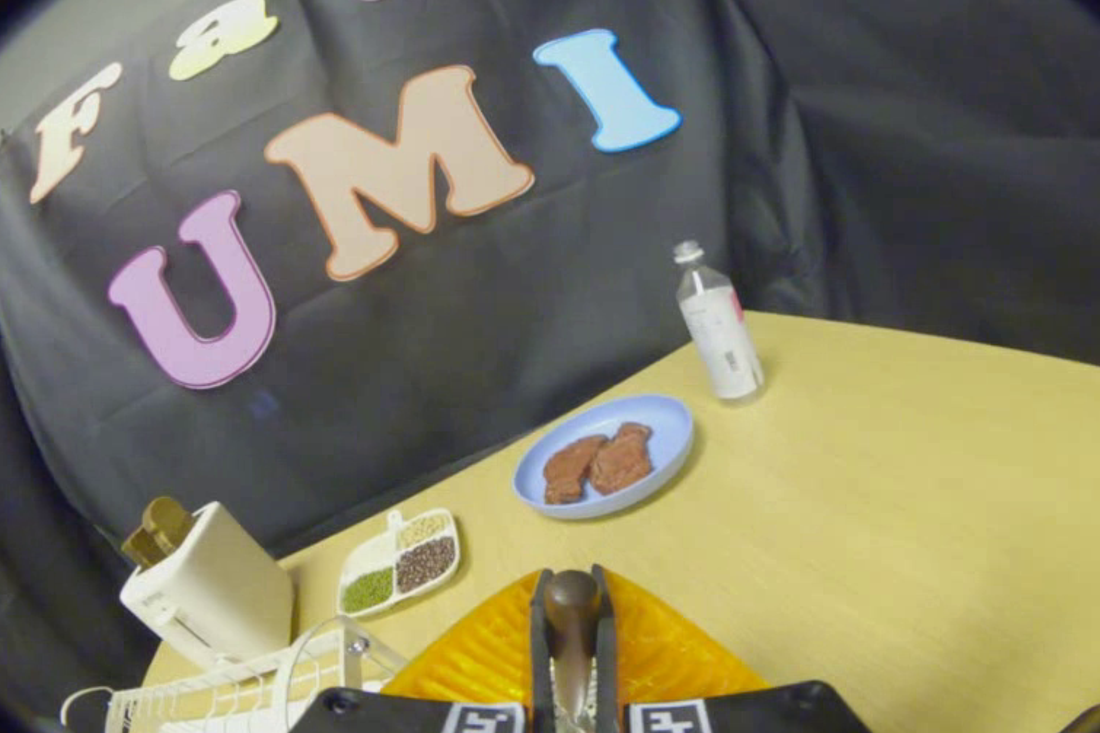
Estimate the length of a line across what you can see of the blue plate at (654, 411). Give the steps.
Physical size ≈ 20.8 cm
Edges: (518, 494), (692, 424)
Size in the image = √((692 − 518)² + (494 − 424)²) = 188 px
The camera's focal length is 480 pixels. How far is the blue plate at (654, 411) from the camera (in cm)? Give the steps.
Distance = focal length × physical size / size in the image = 480 × 20.8 / 188 = 53.1 cm
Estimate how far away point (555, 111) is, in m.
0.727
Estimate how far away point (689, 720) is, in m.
0.061
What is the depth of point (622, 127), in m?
0.755
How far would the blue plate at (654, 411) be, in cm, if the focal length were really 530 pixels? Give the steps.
Distance = focal length × physical size / size in the image = 530 × 20.8 / 188 = 58.6 cm
